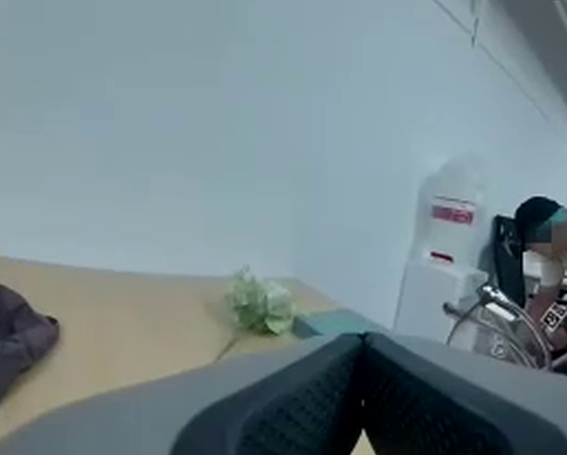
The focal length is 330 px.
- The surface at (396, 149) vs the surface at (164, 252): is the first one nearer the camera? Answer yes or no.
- no
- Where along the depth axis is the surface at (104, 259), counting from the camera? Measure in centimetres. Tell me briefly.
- 100.4 cm from the camera.
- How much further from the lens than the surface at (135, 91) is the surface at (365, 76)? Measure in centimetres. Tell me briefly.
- It's 41.6 cm farther away.
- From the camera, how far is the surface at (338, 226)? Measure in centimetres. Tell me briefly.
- 144.3 cm, roughly.
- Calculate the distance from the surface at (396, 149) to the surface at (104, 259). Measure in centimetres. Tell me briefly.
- Roughly 130.9 cm in a straight line.
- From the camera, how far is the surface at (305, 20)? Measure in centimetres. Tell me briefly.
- 117.1 cm from the camera.
